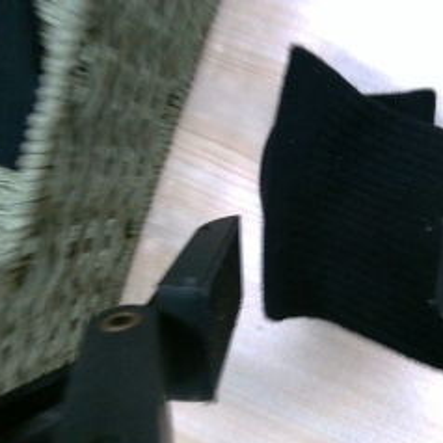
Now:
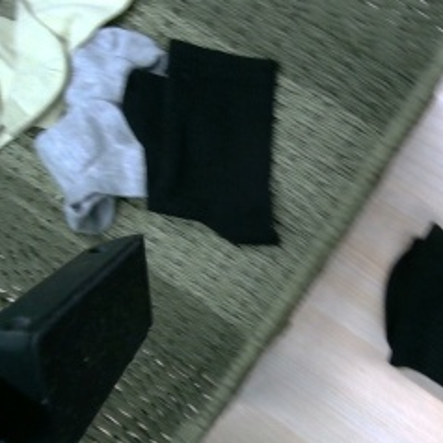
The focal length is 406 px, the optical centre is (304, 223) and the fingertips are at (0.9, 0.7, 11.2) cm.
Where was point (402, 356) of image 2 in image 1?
[284, 304]
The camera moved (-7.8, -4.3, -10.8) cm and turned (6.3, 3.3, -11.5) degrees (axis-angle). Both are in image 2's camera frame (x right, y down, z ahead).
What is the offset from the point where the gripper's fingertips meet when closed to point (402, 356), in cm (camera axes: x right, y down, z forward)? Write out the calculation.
Same point in image 1: (284, 304)
Lens distortion: small
Corrected for the turn = (284, 304) rotated by (-6.3, -3.3, 11.5) degrees = (239, 344)
Disparity in x = 239 − 402 = -163 px
Pixels from centre = 239 − 304 = -65 px
Depth = (focal length × move right − pixels from centre × move ahead) / disparity = (406 × (-7.8) − (-65) × (-10.8)) / (-163) = (-3166.8 − 702) / (-163) = -3868.8 / (-163) = 23.7 cm
Right of the camera = (x − centre x) × depth / focal length = (402 − 304) × 23.7 / 406 = 5.7 cm
Down from the camera = (y − centre y) × depth / focal length = (356 − 223) × 23.7 / 406 = 7.8 cm
Offset = (right, down, depth) − fingertips = (5.7, 7.8, 23.7) − (0.9, 0.7, 11.2) = (4.8, 7.1, 12.5) cm
Would the fingertips close on that exact spot? no
